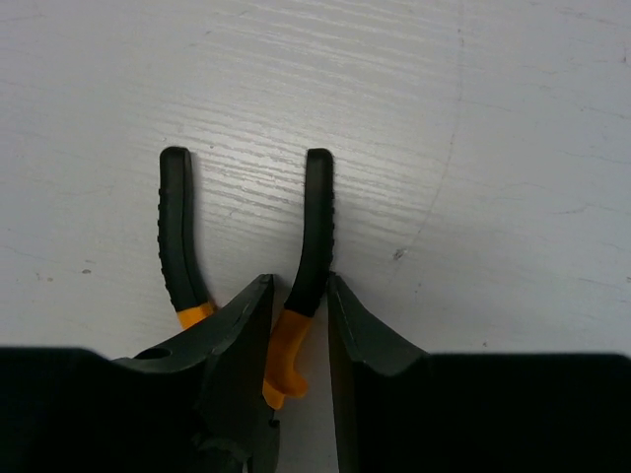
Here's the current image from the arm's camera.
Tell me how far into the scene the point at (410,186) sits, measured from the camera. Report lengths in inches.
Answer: 5.7 inches
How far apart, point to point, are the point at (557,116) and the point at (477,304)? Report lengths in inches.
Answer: 3.0 inches
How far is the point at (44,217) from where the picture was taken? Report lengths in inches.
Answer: 5.8 inches
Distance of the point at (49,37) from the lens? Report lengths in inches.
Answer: 5.6 inches
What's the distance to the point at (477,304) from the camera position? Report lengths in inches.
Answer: 5.8 inches
